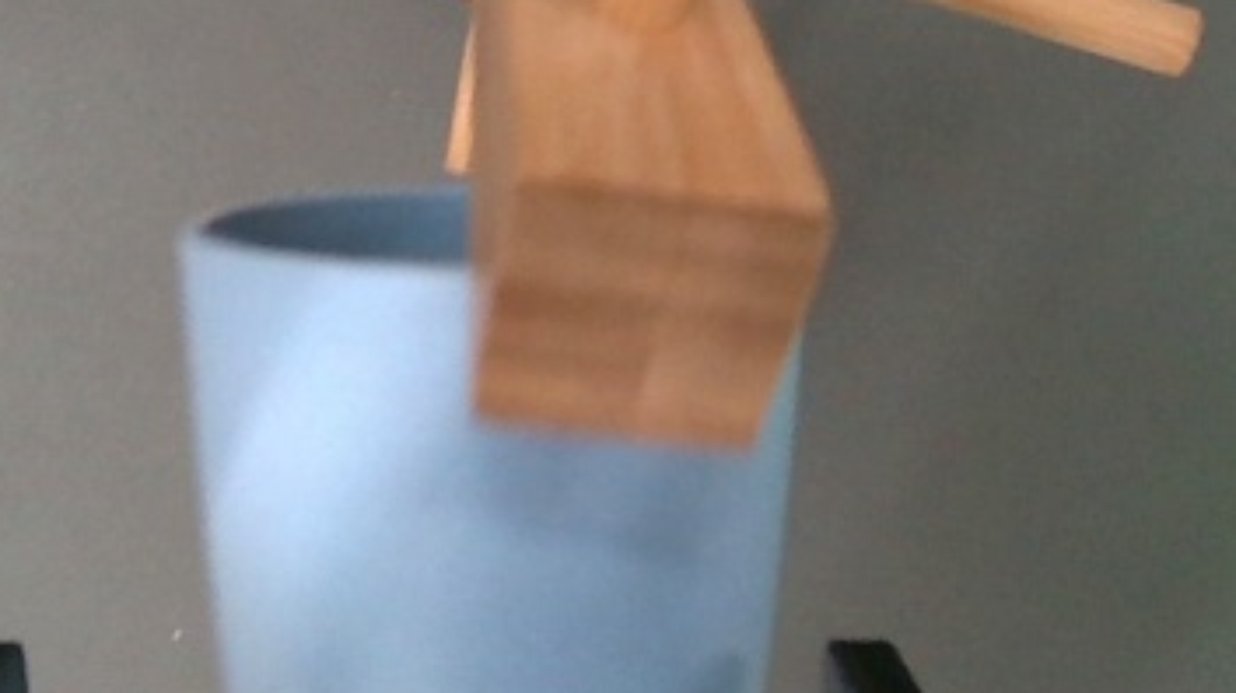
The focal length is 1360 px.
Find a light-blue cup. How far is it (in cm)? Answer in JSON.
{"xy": [491, 635], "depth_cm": 14.8}
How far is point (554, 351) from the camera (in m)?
0.110
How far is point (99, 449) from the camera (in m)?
0.553
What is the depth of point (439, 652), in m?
0.150
